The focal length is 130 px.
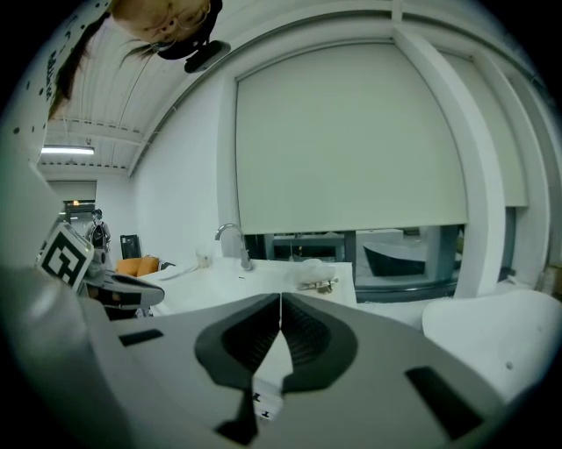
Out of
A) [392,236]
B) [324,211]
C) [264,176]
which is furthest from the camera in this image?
[392,236]

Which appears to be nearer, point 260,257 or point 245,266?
point 245,266

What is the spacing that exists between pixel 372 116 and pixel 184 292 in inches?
54.95

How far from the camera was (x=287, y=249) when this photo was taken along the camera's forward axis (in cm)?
146.2

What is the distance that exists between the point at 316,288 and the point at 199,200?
95.9cm

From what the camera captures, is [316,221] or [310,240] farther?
[310,240]

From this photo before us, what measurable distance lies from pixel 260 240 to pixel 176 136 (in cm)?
147.2

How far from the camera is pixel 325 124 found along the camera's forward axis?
2.212 ft

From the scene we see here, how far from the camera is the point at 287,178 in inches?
31.54

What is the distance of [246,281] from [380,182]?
0.863 meters

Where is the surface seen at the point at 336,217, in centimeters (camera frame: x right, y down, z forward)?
(29.6, -4.6, 71.0)

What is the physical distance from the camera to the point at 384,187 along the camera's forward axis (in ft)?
1.952

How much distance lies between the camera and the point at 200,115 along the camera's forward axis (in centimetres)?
86.9

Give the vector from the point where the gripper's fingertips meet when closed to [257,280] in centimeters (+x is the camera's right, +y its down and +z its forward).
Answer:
(-11.6, 20.7, 48.7)

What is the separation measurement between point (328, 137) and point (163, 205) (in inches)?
67.78

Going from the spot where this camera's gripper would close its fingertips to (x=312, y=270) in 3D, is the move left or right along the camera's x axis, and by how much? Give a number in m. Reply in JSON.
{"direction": "right", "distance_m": 0.112}

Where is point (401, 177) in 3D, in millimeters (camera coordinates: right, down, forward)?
(633, -257, 549)

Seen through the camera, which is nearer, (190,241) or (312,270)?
(312,270)

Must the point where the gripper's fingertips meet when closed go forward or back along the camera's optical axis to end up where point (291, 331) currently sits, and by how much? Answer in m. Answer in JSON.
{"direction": "back", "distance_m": 0.021}

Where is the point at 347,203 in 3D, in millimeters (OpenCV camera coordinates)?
(348, -123, 681)

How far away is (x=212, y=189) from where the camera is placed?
0.821m

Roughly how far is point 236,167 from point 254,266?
75.3cm

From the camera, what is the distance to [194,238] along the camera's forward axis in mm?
942

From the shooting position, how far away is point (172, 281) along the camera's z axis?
1.853 feet

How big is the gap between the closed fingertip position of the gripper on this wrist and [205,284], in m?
0.684

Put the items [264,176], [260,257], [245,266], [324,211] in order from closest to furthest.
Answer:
1. [245,266]
2. [324,211]
3. [264,176]
4. [260,257]

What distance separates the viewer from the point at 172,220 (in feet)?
3.586
